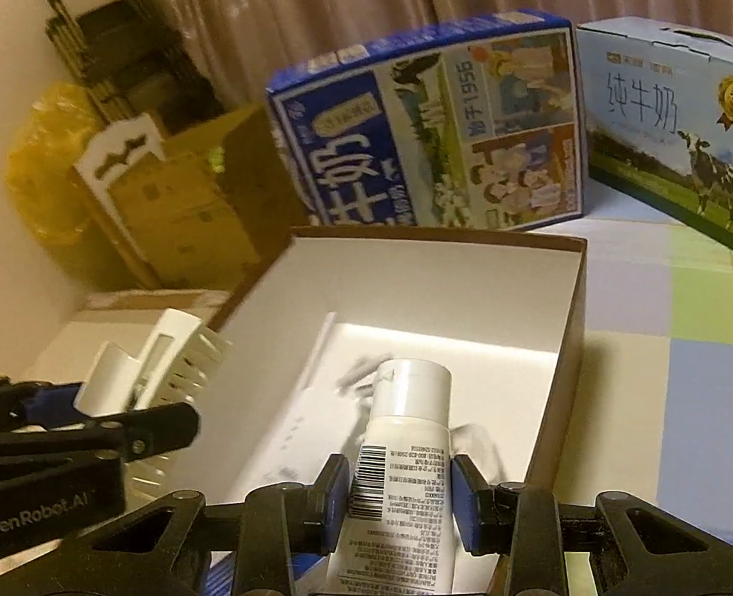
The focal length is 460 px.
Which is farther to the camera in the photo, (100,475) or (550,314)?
(550,314)

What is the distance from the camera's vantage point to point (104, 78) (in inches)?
51.37

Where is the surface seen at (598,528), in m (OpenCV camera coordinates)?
(0.044, 0.043, 0.074)

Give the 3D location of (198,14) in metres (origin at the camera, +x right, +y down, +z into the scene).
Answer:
(-0.636, -1.074, 1.454)

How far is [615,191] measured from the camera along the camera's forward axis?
0.509m

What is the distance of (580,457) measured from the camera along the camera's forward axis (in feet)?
0.956

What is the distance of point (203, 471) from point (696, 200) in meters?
0.532

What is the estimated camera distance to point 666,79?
0.356 meters

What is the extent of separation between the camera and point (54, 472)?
9.7cm

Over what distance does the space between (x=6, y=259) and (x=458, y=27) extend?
1.446 metres

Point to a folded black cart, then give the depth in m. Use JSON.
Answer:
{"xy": [112, 57], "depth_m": 1.325}

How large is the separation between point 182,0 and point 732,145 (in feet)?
5.941

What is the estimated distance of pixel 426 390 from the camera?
0.478 ft

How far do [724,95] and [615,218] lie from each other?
0.198 metres

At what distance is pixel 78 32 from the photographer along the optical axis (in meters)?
1.202

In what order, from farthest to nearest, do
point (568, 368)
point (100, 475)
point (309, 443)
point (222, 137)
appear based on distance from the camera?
point (222, 137), point (309, 443), point (568, 368), point (100, 475)

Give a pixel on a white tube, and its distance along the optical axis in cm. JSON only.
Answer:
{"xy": [401, 471], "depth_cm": 12.8}

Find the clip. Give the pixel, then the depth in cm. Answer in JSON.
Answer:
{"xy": [162, 365], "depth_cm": 18.5}

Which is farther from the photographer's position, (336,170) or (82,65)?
(82,65)

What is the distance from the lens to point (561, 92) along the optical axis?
1.288ft
